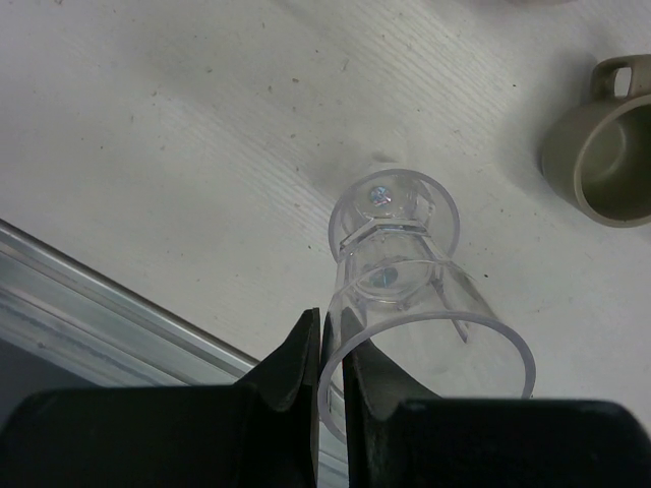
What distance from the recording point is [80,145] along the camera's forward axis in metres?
0.24

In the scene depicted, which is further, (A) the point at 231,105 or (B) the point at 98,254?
(B) the point at 98,254

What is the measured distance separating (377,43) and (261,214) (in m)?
0.12

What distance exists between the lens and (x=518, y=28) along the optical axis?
0.22m

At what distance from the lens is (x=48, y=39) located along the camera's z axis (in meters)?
0.22

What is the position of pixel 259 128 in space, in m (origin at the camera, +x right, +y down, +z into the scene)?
(-0.044, -0.073, 0.239)

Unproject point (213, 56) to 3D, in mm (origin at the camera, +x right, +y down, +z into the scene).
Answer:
(-67, -108, 221)

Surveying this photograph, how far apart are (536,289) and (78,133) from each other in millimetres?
321

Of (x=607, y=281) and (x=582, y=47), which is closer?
(x=582, y=47)

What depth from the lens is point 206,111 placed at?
234 millimetres

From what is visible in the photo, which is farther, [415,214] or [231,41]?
[415,214]

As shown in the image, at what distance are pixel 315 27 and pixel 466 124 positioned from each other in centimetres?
10.3

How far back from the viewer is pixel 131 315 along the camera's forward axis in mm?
291

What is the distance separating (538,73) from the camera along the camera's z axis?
0.742ft

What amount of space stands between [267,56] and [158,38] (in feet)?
0.20

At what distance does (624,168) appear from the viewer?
23.4 centimetres

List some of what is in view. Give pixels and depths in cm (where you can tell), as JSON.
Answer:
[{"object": "olive mug", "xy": [600, 153], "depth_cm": 23.8}, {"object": "clear cup", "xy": [407, 264]}]

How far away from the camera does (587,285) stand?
28.8 cm
